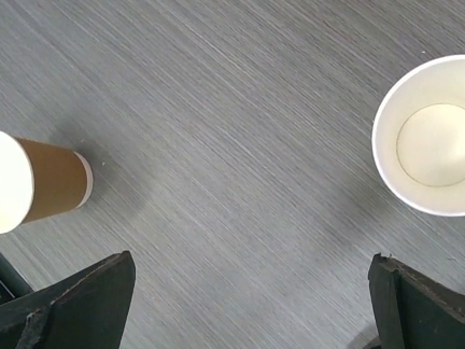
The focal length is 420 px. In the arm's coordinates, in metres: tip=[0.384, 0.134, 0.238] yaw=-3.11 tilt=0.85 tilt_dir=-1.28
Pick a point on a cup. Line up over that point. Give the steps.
Cup: pixel (458, 139)
Where the gripper would land: (331, 222)
Error right in the picture ≈ 0.096 m
Error up in the picture ≈ 0.065 m
Picture right, in the arm's axes = (cos(yaw), sin(yaw)) = (cos(-3.11), sin(-3.11)) = (-1.000, -0.032)
Picture up, in the arm's axes = (-sin(yaw), cos(yaw)) = (0.032, -1.000)
Move = error right × picture right + error up × picture up = 0.096 × (-1.000, -0.032) + 0.065 × (0.032, -1.000) = (-0.094, -0.068) m
Goal = tip + move = (0.384, 0.134) + (-0.094, -0.068) = (0.290, 0.066) m
Distance to move = √((-0.094)² + (-0.068)²) = 0.116 m
Already lined up (within 0.02 m)? 0.116 ≥ 0.02, so no
